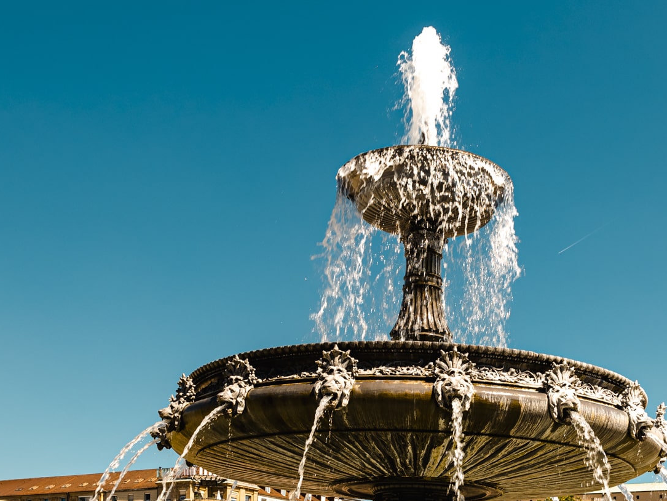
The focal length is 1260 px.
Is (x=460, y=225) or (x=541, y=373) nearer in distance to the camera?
(x=541, y=373)

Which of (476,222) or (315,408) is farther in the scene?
(476,222)

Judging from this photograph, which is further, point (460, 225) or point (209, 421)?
point (460, 225)

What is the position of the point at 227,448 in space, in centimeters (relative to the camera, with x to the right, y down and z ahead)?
(-109, 207, 1319)

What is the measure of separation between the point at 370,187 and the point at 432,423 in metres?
3.78

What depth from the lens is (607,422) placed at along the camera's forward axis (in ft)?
39.7

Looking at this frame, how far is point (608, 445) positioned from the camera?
12562 mm

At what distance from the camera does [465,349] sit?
11345 mm

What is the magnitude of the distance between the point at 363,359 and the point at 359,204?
355 cm

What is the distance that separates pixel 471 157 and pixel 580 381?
10.7ft

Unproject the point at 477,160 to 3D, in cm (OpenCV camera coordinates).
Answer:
(163, -101, 1410)

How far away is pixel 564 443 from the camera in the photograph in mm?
12241

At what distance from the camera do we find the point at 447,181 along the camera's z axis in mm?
14101

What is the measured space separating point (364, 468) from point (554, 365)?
2.53 metres

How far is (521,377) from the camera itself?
1154 centimetres

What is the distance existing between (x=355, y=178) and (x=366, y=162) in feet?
1.04

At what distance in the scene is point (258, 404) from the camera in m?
11.9

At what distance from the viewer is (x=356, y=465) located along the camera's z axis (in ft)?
42.6

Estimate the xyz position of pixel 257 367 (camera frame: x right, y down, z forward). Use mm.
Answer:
(-712, 1115, 12090)

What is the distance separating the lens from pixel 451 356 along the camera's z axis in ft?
37.2

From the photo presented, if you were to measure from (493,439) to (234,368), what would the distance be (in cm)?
256
